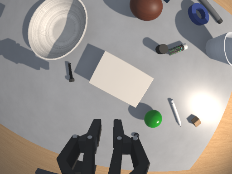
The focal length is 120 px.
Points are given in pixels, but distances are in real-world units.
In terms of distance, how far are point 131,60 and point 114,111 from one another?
12.4 centimetres

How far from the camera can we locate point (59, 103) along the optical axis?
0.281 m

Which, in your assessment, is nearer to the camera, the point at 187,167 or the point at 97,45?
the point at 97,45

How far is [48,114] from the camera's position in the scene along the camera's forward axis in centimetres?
29.1

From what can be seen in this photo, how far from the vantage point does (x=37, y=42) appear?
21.5 centimetres

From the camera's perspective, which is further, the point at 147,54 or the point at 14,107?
the point at 14,107

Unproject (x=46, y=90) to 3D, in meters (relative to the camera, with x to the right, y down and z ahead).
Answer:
(-0.182, 0.009, 0.274)

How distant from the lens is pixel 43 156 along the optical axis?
1.217 meters

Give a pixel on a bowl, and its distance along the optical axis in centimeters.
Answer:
(57,28), 23.3 centimeters

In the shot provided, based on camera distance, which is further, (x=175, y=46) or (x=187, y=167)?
(x=187, y=167)

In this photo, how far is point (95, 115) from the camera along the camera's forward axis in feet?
0.935

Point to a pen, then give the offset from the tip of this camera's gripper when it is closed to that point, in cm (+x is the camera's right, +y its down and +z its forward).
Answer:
(175, 111), offset (16.1, 1.4, 12.3)

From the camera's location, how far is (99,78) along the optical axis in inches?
8.99

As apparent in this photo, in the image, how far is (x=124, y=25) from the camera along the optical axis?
23.4 cm

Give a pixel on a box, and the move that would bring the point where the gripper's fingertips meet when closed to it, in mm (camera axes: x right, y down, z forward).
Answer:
(120,79), offset (20, -63, 81)

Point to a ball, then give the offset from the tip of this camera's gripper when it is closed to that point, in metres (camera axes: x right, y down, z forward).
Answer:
[152, 119], offset (0.090, 0.020, 0.094)

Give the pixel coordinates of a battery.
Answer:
(177,49)

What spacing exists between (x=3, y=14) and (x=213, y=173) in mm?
3250

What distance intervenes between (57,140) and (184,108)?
1.253 ft

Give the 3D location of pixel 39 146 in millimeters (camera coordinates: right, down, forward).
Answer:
(-986, 776, 1171)

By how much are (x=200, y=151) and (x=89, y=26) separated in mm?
534

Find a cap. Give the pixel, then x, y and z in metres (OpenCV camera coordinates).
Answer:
[161,49], at (0.093, -0.076, 0.218)

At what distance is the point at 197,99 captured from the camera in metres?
0.268
